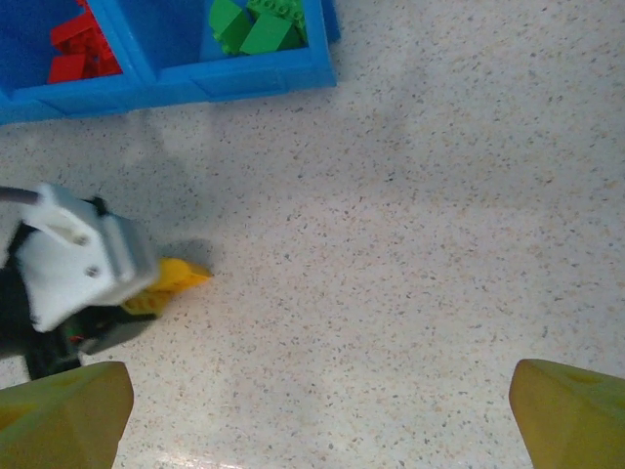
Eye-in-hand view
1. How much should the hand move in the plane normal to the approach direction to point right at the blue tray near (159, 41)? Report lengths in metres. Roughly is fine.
Go 0.13 metres to the left and 0.08 metres up.
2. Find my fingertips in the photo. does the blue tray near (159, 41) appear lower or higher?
The blue tray near (159, 41) is higher in the photo.
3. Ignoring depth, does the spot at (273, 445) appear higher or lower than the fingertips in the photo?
The spot at (273, 445) is lower in the photo.
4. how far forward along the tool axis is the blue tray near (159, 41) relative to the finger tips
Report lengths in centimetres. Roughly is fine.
About 28 centimetres.
